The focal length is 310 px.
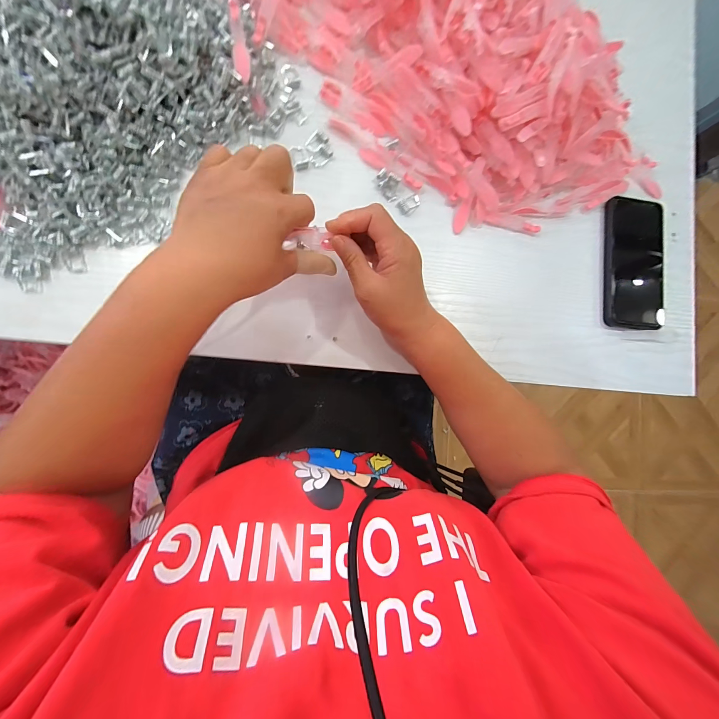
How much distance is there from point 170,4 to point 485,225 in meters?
0.350

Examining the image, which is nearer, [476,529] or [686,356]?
[476,529]

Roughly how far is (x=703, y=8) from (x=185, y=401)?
2.426 metres

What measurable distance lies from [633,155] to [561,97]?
163 millimetres

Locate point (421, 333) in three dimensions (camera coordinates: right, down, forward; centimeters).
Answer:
(5.4, -2.3, 26.9)

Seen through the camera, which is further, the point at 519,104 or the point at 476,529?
the point at 519,104

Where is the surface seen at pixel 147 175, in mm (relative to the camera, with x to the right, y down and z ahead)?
(-204, -176, 296)

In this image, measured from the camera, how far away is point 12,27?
8.66 inches

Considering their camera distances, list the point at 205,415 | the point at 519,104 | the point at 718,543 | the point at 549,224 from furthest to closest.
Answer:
the point at 718,543, the point at 205,415, the point at 549,224, the point at 519,104

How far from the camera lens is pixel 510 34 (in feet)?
1.003

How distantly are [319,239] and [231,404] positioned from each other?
0.946 feet

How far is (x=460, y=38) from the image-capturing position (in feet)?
1.029

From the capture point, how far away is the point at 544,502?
0.253m

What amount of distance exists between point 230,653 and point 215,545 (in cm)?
6.0

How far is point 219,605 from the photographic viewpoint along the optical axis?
18.2 centimetres

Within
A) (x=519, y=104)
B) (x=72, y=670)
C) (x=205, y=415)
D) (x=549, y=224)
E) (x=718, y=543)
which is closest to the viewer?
(x=72, y=670)

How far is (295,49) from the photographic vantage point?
1.074 feet

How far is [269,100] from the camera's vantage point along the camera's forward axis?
324 millimetres

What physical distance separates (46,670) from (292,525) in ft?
0.427

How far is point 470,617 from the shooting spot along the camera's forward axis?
176mm

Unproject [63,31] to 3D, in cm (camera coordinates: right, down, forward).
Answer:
(-22.0, -24.3, 22.8)

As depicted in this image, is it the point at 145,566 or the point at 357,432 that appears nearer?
the point at 145,566

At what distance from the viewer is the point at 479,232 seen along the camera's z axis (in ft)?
1.177
